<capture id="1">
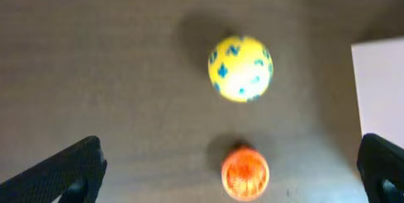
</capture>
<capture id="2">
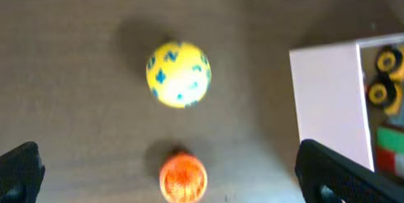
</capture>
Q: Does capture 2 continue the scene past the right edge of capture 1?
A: yes
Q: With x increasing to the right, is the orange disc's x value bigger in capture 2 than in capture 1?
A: no
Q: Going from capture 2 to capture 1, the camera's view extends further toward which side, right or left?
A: left
